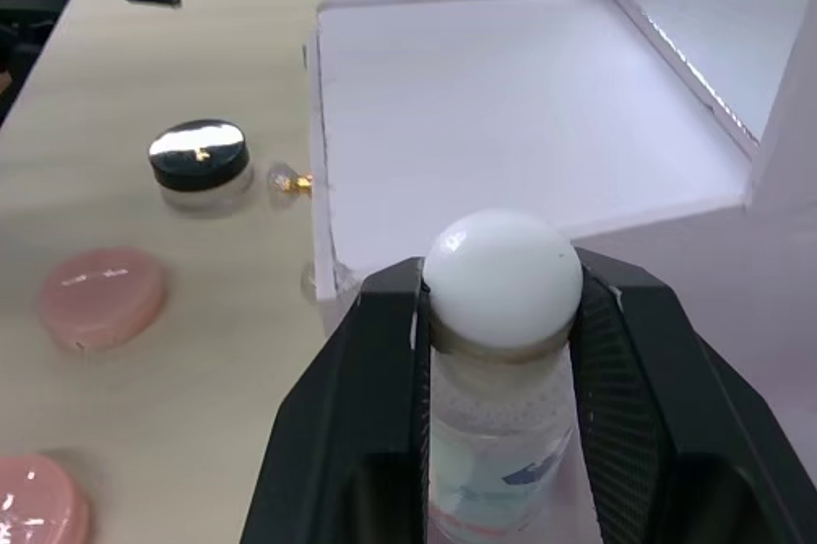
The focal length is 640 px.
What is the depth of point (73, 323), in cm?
28.9
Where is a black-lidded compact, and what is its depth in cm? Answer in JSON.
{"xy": [202, 163], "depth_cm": 34.8}
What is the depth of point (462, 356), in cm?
8.9
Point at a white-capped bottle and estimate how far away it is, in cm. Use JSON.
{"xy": [504, 284], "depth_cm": 8.4}
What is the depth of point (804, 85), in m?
0.143
